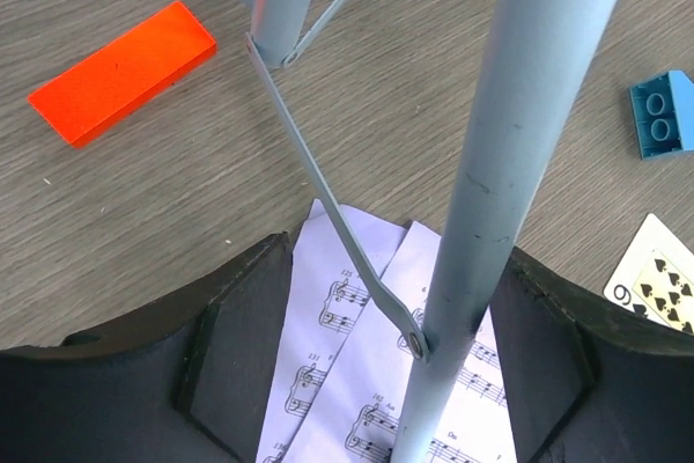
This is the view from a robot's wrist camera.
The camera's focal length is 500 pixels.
Q: Suppose a fan blew on the orange bar from the side that faces away from the centre of the picture. Which way would it get pushed, left or right?
A: Right.
Q: Stretching a string straight from the camera to each, which of the playing card near 663,286 or the orange bar needs less string?
A: The orange bar.
Q: From the camera's viewpoint, would 'go right of the orange bar' be a good hint for finding the playing card near 663,286?
A: Yes.
Q: If the only one of the orange bar and the playing card near 663,286 left unmoved is the one nearest the lens, is the orange bar left unmoved?
A: Yes.
Q: Suppose a fan blew on the playing card near 663,286 from the side that faces the centre of the picture. Which way would it get pushed, right or left?
A: Right.
